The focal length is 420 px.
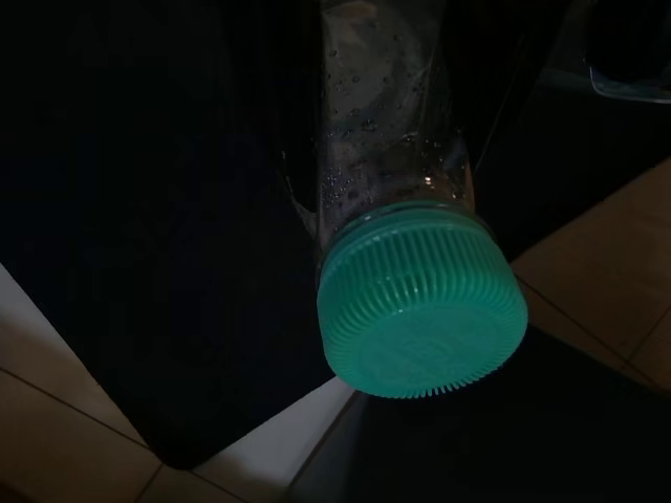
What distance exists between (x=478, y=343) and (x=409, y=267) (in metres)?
0.018

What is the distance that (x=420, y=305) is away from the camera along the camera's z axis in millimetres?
62

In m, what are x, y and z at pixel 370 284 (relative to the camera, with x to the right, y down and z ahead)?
(0.005, 0.004, 0.065)

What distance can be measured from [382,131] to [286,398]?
66.8cm

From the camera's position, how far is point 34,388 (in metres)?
0.624

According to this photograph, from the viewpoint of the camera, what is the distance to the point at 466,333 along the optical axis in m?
0.066

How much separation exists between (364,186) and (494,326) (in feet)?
0.104

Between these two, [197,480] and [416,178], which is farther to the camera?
[197,480]

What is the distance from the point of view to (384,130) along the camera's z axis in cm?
7.3

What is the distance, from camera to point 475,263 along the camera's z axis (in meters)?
0.065

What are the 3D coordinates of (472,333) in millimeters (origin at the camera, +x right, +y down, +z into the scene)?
(22, 12, 66)

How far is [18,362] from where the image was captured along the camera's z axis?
2.021 feet

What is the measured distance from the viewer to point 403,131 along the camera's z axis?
0.073m

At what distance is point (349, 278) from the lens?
7.0cm

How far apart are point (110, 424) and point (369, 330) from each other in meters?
0.730

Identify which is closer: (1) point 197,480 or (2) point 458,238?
(2) point 458,238

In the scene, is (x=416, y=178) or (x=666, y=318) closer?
(x=416, y=178)

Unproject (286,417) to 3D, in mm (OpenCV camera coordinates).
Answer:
(-82, 263, 692)

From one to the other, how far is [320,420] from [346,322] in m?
0.686

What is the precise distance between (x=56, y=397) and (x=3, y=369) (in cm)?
8.4

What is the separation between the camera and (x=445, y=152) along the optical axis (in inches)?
2.93
